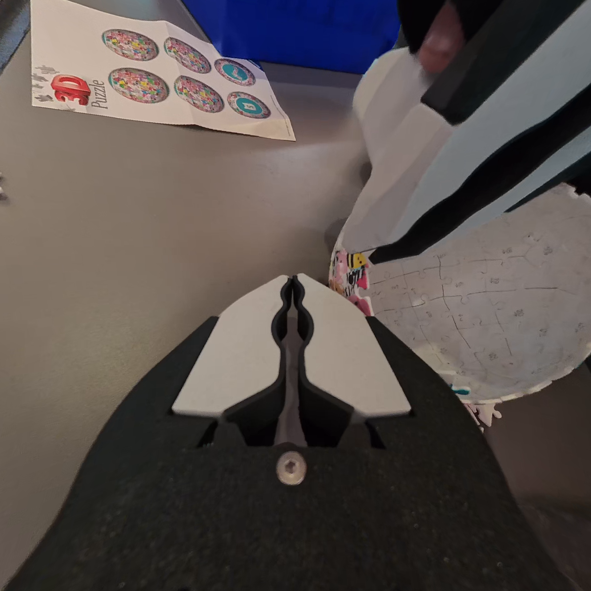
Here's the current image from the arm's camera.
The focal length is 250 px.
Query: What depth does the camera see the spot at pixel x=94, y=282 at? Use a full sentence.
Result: The distance between the lens and the spot at pixel x=94, y=282 is 0.142 m.
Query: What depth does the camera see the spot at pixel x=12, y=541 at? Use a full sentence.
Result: The distance between the lens and the spot at pixel x=12, y=541 is 0.095 m.
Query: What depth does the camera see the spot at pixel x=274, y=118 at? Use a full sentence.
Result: The distance between the lens and the spot at pixel x=274, y=118 is 0.269 m.
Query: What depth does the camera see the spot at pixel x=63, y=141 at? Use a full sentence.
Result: The distance between the lens and the spot at pixel x=63, y=141 is 0.170 m.
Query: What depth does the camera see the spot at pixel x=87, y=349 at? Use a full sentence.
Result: The distance between the lens and the spot at pixel x=87, y=349 is 0.128 m.
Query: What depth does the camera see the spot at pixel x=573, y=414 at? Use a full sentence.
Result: The distance between the lens and the spot at pixel x=573, y=414 is 0.252 m.
